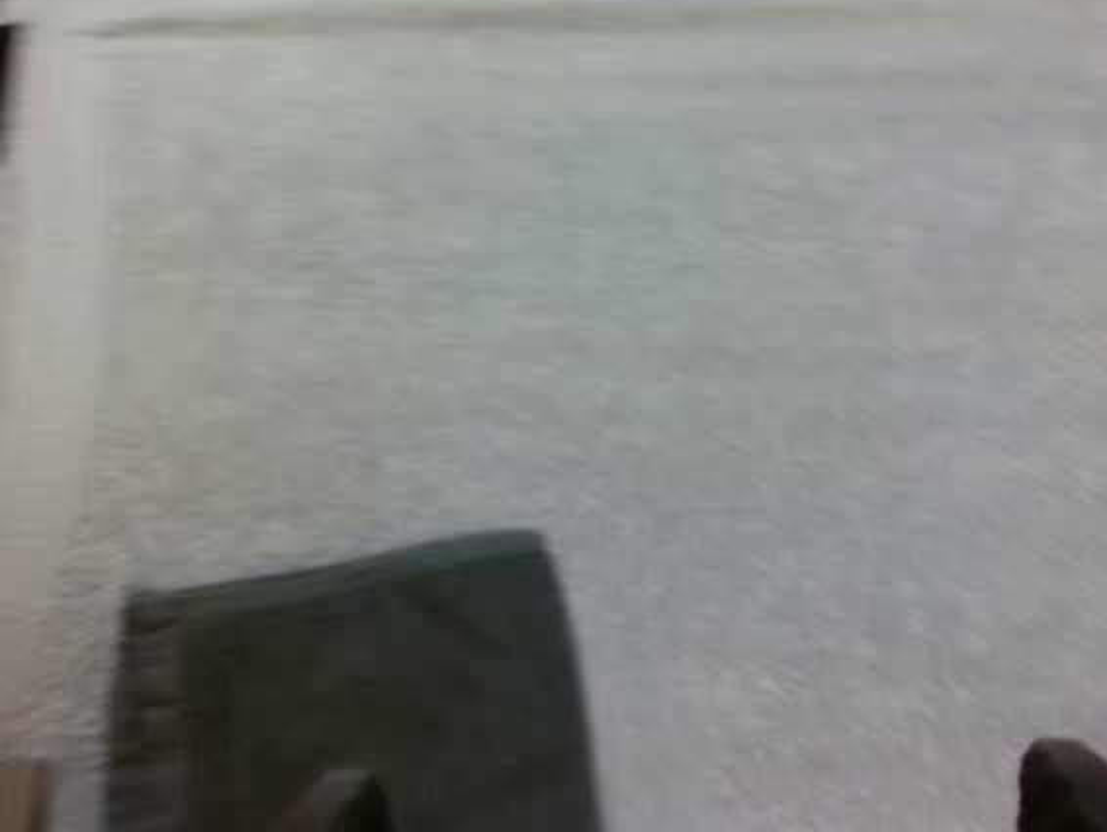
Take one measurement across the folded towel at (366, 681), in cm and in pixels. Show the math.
Real size ≈ 13.8 cm
Opposite edges: (118, 681), (577, 681)
Size in pixels = 577 - 118 = 459 px
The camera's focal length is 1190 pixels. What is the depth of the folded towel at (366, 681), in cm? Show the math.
Depth = focal length * real size / size in pixels = 1190 * 13.8 / 459 = 35.8 cm
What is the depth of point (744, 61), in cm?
47.9
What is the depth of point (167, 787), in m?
0.35
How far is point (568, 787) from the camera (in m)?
0.37
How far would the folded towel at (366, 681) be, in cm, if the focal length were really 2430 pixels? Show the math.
Depth = focal length * real size / size in pixels = 2430 * 13.8 / 459 = 73.1 cm
